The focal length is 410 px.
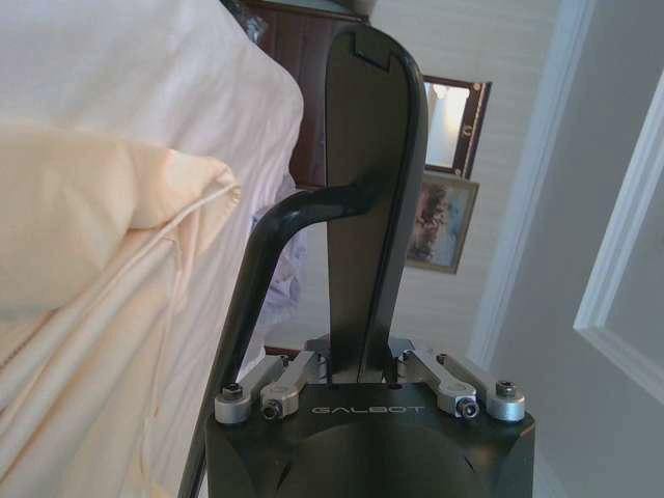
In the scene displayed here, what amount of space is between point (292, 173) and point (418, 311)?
1.731 m

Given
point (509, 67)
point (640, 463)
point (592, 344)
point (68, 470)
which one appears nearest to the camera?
point (68, 470)

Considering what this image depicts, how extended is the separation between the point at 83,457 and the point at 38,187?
0.149 metres

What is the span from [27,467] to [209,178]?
0.251 metres

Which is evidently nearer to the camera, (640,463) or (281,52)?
(640,463)

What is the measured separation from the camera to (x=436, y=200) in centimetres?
339.9

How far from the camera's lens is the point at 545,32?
303.0 cm

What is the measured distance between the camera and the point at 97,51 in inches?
9.03

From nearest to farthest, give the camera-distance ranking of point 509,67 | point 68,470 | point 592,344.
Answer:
point 68,470 < point 592,344 < point 509,67

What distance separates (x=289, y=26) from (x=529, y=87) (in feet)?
6.181

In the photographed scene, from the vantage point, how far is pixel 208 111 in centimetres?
42.5

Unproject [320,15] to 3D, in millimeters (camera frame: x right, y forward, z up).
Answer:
(-95, 2574, 1519)

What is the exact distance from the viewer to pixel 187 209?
0.331m

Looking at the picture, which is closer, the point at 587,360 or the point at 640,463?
the point at 640,463

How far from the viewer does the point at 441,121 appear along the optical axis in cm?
318.1

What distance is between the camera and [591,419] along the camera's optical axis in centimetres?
241.7

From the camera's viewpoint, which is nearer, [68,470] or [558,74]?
[68,470]

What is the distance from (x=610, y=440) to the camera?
226.2 centimetres

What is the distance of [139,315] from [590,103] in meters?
3.369

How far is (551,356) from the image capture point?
2.889 metres

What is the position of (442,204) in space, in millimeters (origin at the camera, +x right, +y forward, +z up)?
(895, 3408, 414)

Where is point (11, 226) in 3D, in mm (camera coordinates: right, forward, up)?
(-132, 165, 11)

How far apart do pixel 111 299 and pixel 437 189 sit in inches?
130.80
